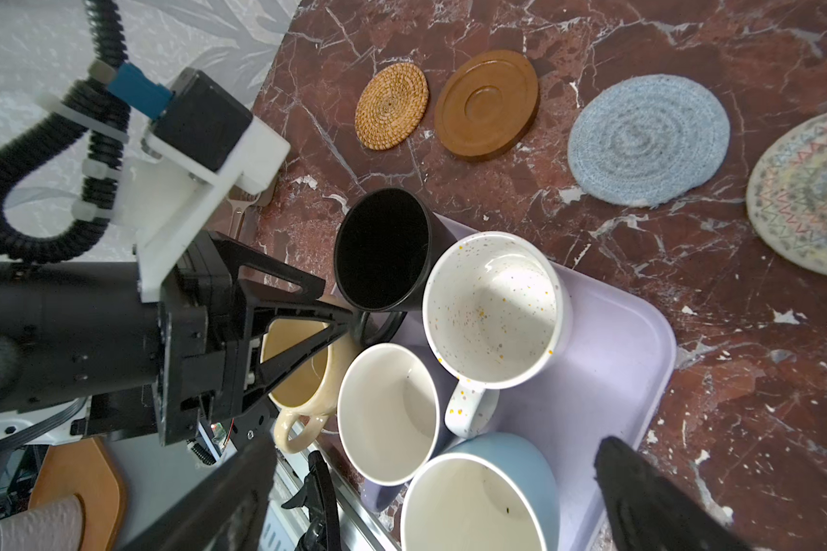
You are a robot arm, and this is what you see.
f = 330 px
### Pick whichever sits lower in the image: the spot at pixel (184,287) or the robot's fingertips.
The robot's fingertips

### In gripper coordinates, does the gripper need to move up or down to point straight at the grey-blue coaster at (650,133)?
Up

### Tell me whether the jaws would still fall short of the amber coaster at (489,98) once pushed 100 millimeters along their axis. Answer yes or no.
Yes

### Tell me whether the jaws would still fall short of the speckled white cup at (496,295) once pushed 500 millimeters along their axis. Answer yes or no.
No

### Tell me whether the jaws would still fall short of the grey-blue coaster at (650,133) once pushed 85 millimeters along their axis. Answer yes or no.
Yes

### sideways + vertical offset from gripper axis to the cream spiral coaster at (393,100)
41 millimeters to the left / 75 millimeters up

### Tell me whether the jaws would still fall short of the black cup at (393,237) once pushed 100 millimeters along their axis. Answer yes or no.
Yes

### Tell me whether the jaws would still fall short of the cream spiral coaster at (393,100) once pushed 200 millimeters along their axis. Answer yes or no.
Yes

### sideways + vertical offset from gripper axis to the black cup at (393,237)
30 millimeters to the left / 22 millimeters down

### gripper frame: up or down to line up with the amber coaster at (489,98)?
Up

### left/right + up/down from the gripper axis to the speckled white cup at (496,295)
61 millimeters to the right / 65 millimeters down

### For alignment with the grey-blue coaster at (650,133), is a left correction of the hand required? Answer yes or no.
No

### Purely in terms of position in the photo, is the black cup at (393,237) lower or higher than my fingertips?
Higher

